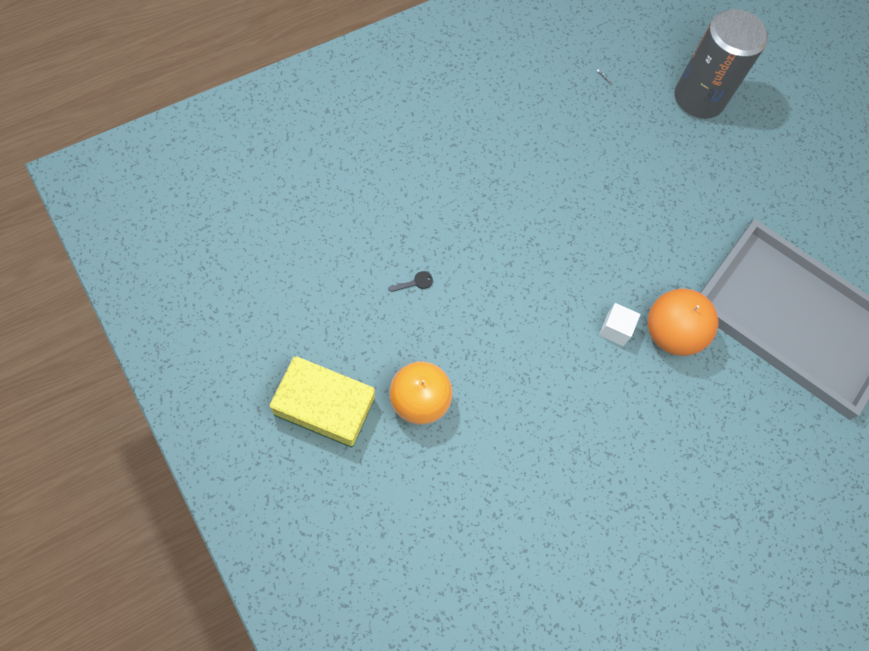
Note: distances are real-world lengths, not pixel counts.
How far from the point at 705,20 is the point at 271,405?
754mm

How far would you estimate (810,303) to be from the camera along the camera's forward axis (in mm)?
893

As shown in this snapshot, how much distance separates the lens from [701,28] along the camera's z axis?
1.034 meters

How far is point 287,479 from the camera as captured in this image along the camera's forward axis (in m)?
0.781

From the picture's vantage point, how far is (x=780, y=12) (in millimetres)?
1055

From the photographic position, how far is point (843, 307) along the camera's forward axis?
894mm

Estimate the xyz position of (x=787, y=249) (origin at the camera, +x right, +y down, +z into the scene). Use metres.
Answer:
(0.404, -0.087, 0.904)

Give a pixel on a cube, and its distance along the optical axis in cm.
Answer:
(619,325), 83.7 cm

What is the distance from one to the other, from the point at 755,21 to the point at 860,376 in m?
0.411

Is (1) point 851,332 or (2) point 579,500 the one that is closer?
(2) point 579,500

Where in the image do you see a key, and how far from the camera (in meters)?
[417, 281], 0.867 meters

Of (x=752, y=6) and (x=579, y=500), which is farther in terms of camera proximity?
(x=752, y=6)

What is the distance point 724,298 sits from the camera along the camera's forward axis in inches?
34.91

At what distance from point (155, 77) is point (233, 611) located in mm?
1274

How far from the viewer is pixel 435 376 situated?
77.4 cm

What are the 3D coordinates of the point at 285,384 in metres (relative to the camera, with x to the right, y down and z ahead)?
(-0.147, 0.058, 0.780)

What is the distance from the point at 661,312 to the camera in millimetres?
820

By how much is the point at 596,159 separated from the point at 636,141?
0.059 metres

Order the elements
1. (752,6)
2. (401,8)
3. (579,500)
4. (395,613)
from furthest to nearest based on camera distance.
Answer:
(401,8)
(752,6)
(579,500)
(395,613)
